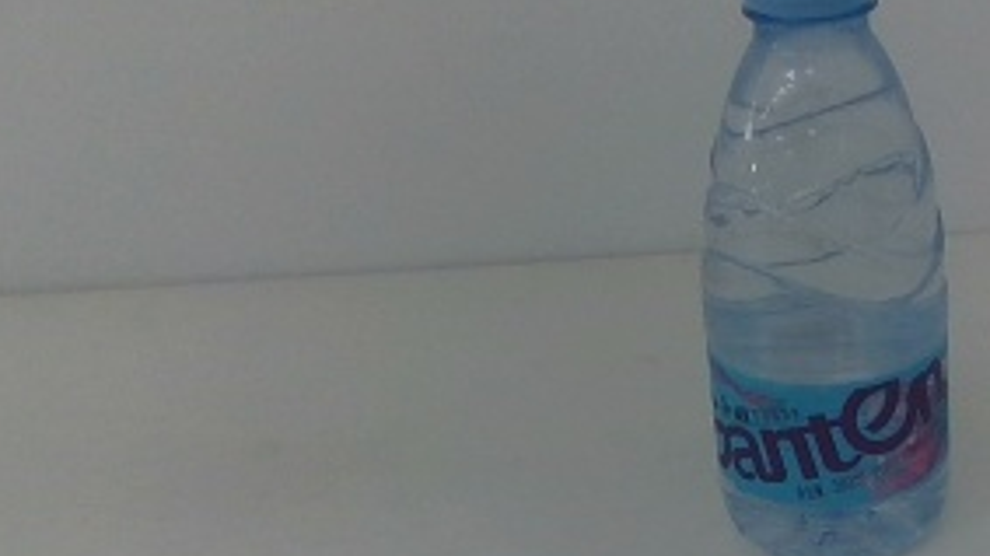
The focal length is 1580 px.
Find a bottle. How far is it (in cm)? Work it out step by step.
Pixel: (820, 264)
Edge pixels: (708, 246), (942, 246)
Apparent span = 942 - 708 = 234 px
Actual span ~ 6.0 cm
Distance from the camera = focal length * actual span / apparent span = 1580 * 6.0 / 234 = 40.5 cm
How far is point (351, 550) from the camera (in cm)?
47.0
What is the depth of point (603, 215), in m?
0.646
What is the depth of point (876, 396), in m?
0.408
